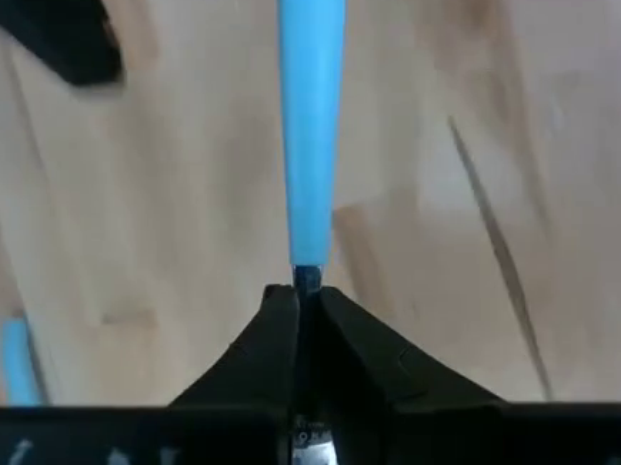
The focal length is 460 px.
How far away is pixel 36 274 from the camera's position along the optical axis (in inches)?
8.77

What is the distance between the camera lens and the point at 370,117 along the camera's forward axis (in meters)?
0.146

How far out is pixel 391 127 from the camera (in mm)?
144

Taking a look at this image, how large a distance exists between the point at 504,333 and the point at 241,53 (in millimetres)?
124

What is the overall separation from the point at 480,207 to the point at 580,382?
0.174ft

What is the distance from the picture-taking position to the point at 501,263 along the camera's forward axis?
134 mm

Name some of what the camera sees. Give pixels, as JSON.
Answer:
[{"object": "blue-handled spoon", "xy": [307, 121]}]

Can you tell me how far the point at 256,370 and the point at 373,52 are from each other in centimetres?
11.1

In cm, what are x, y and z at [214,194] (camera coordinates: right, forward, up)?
(-3.6, 17.3, 1.4)

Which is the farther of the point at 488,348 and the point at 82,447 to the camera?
the point at 488,348

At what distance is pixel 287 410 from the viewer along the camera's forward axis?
0.192 ft

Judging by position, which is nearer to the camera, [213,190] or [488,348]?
[488,348]

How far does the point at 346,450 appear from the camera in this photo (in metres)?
0.079

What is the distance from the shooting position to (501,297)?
135 millimetres

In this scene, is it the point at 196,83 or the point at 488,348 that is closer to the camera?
the point at 488,348

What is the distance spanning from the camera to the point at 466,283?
0.454 feet

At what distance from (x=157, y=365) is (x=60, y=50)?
14.1cm

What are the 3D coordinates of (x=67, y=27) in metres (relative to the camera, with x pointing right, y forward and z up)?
(-0.050, 0.092, 0.043)
